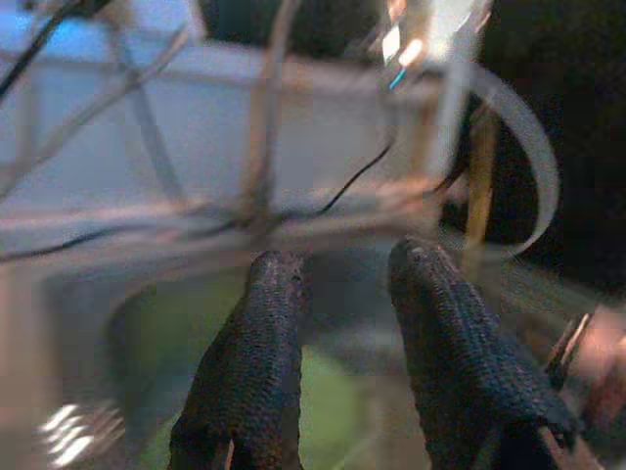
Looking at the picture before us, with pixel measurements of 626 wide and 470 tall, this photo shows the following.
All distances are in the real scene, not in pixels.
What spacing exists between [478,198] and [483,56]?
0.201 m

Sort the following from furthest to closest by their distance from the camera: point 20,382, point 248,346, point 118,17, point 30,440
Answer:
1. point 118,17
2. point 20,382
3. point 30,440
4. point 248,346

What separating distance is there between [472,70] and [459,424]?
2.017 ft

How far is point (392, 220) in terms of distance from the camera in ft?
2.188

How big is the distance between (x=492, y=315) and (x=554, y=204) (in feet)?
1.754

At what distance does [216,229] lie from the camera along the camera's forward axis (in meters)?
0.533

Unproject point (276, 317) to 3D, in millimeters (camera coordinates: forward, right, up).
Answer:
(70, -7, -14)

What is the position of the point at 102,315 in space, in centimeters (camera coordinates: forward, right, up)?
(35.8, -19.6, -7.1)

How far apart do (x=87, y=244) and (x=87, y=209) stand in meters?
0.040

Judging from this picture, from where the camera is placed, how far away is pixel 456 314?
0.068m

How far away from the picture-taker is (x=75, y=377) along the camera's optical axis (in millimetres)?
288

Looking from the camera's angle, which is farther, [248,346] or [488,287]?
[488,287]

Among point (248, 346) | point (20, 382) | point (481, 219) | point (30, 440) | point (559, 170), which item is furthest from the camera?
point (481, 219)

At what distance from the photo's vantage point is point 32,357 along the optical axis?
0.982ft

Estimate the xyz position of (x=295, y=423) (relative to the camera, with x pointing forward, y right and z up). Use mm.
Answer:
(62, -3, -29)

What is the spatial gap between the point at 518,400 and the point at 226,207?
0.513m

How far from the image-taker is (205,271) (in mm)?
457

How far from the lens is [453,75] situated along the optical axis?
60.6 centimetres

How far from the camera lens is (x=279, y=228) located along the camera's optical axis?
574 millimetres

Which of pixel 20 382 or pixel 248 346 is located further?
pixel 20 382

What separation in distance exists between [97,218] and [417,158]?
54.9 centimetres

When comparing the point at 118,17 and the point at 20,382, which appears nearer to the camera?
the point at 20,382

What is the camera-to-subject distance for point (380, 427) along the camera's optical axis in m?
0.432
